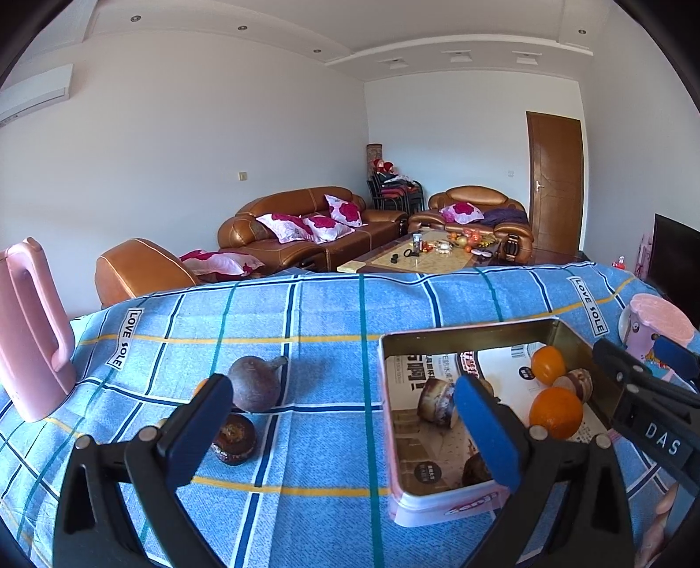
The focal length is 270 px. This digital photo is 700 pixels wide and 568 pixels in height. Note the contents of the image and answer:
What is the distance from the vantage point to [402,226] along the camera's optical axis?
3.268 m

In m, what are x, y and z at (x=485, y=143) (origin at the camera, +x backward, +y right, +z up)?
(-3.205, 1.984, 2.077)

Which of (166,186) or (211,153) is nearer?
(166,186)

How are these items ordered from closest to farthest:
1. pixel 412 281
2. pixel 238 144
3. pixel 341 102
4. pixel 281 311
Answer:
pixel 281 311 → pixel 412 281 → pixel 238 144 → pixel 341 102

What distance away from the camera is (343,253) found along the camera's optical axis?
2274 mm

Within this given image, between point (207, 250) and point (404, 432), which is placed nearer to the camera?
point (404, 432)

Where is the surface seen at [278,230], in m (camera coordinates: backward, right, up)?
(-2.132, -0.584, 0.443)

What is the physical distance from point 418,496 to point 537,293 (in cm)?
28.7

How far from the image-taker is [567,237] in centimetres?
300.5

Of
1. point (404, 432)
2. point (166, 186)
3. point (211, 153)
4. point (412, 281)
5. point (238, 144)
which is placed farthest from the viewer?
point (238, 144)

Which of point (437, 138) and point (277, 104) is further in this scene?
point (437, 138)

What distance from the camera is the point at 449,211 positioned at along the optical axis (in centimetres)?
309.7

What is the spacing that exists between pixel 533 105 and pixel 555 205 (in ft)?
5.026

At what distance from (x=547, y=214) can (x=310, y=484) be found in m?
4.317

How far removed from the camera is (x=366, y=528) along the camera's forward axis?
109 mm

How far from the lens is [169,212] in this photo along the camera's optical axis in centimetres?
183.7

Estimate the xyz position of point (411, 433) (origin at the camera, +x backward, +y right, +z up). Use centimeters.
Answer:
(-17.5, 4.7, -11.1)

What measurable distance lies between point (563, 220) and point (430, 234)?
267.2 centimetres

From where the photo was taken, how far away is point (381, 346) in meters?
0.209

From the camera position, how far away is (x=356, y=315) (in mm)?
280

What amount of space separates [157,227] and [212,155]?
837 millimetres

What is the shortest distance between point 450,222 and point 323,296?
309.6cm

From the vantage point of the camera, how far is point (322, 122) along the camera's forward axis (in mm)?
3147
